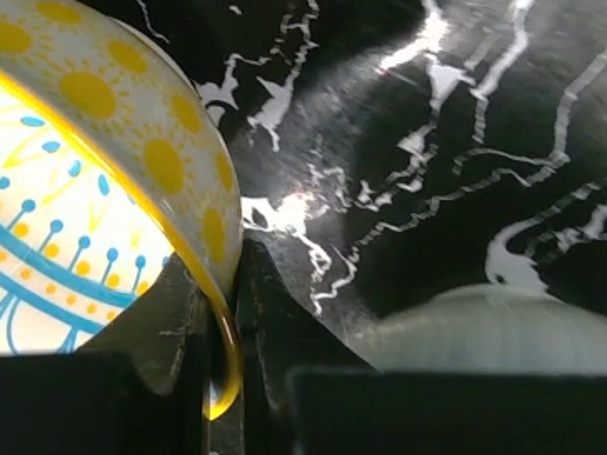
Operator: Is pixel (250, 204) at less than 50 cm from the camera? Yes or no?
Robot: Yes.
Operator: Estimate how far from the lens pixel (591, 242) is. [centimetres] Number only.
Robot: 18.0
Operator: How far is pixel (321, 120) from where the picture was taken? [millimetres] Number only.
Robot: 165
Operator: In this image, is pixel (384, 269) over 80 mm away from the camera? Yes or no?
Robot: Yes.
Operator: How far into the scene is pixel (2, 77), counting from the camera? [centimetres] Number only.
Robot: 8.8
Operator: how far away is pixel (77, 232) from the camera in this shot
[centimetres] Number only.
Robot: 17.3
